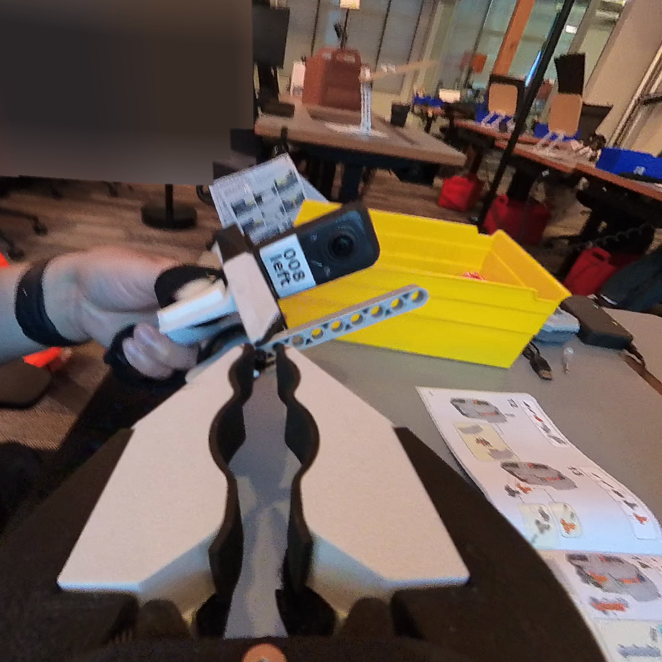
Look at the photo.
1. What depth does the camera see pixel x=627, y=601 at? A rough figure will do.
11 in.
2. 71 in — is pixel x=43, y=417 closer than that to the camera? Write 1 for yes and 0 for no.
1
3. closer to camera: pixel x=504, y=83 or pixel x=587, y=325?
Pixel x=587, y=325.
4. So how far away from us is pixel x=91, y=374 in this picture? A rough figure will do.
54 in.
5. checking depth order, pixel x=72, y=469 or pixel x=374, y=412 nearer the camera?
Pixel x=374, y=412.
